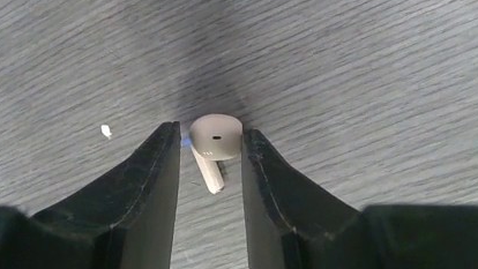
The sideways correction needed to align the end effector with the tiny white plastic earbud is 0.003 metres right.
